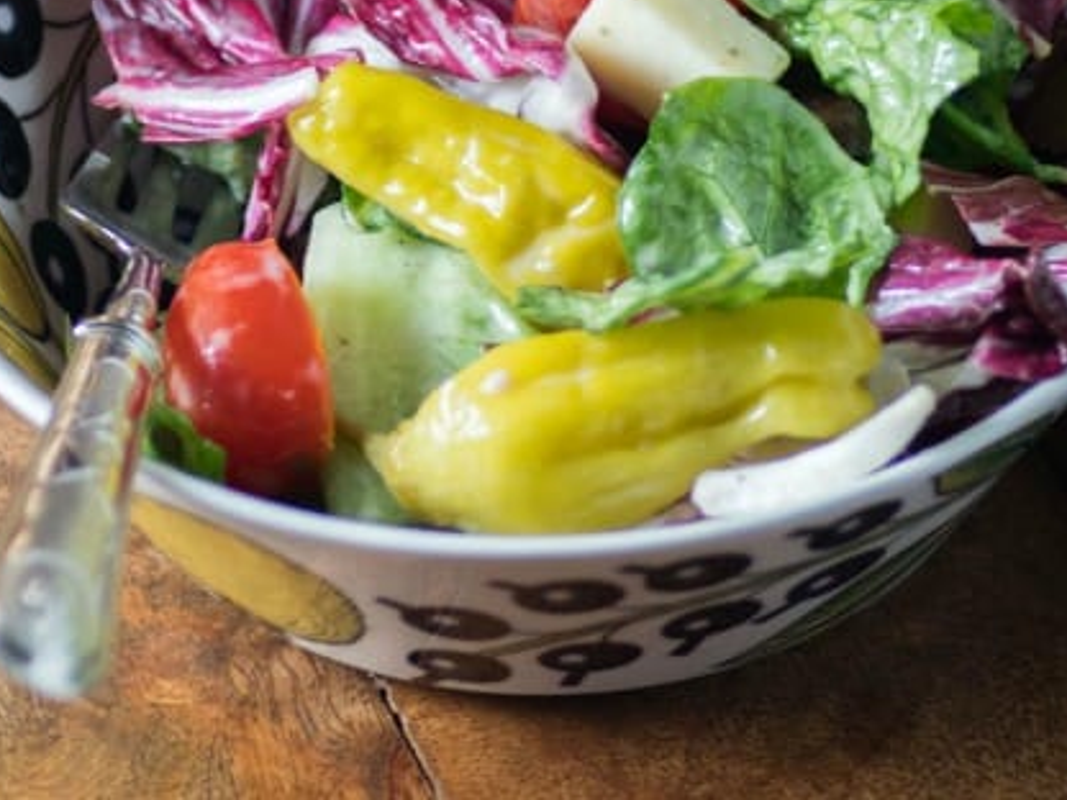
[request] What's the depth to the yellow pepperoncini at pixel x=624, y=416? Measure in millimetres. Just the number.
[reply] 479
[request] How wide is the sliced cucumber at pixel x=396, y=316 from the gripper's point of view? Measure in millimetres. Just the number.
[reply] 29
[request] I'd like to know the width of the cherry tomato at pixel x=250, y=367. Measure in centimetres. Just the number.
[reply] 2.2
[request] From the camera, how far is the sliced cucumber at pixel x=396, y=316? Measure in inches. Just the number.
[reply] 20.1
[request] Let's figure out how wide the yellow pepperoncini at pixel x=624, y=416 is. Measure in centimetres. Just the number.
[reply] 2.5
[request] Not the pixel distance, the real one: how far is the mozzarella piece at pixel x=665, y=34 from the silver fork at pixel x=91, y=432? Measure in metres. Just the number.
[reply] 0.111
